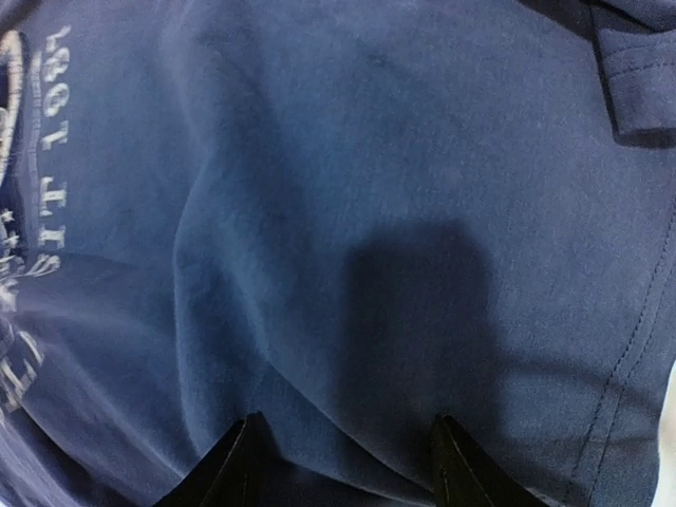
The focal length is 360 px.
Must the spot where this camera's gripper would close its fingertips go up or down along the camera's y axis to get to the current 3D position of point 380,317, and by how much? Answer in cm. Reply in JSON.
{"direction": "up", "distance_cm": 3.6}

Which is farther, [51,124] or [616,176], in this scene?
[51,124]

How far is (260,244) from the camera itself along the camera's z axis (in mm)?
89

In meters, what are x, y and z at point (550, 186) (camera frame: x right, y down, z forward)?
(0.056, -0.018, 0.084)

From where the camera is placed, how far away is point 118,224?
10.1cm

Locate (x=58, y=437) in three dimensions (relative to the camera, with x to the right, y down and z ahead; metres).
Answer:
(-0.112, 0.074, 0.099)

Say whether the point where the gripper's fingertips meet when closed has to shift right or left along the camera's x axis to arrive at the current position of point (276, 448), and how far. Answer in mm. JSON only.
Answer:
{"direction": "left", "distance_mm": 19}

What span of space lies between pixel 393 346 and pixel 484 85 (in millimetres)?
75

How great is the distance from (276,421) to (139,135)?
0.319 ft

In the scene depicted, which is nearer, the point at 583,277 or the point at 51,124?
the point at 583,277

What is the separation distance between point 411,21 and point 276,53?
40 millimetres

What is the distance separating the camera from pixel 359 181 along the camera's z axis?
3.55 inches

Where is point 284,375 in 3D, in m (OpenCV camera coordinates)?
(-0.015, 0.033, 0.092)

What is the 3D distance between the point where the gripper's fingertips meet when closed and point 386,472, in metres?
0.018

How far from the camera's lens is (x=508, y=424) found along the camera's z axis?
0.281ft

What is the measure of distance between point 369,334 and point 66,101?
14.0 centimetres

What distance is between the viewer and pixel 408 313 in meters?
0.093

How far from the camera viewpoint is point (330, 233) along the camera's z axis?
0.091 meters

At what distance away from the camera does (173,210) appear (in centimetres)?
9.9

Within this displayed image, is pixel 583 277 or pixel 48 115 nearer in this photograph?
pixel 583 277

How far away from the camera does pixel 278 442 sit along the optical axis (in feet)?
0.295

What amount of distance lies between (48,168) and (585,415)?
0.686 ft

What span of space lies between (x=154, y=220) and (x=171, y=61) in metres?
0.052

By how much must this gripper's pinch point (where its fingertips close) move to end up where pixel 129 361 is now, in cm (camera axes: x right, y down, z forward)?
(-6.9, -1.8, 0.6)

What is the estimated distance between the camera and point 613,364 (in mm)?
84
